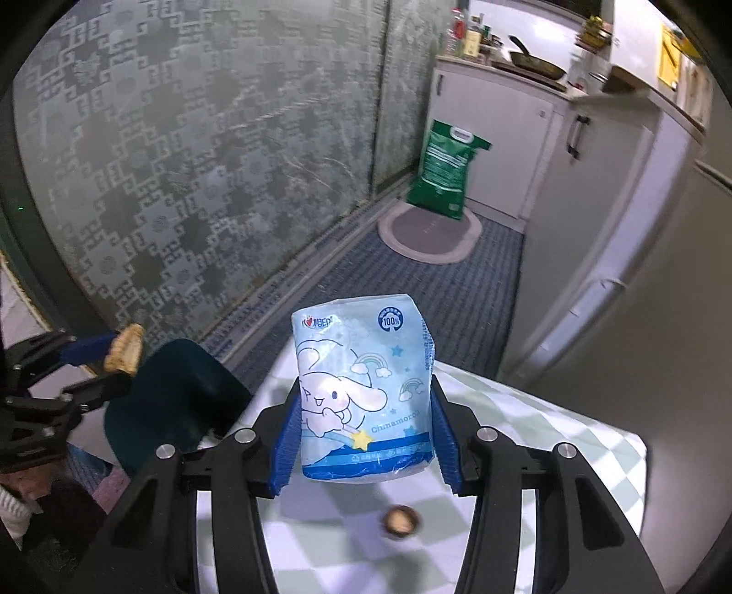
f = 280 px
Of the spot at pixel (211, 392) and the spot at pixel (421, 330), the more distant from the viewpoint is the spot at pixel (211, 392).
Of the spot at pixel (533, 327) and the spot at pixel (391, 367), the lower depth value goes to the spot at pixel (391, 367).
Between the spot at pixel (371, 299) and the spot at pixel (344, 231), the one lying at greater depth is the spot at pixel (344, 231).
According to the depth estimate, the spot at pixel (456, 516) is 11.8 centimeters from the camera.
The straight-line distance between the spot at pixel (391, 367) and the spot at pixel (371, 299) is 3.1 centimeters.
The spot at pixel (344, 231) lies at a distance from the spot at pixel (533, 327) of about 64.8 centimeters.
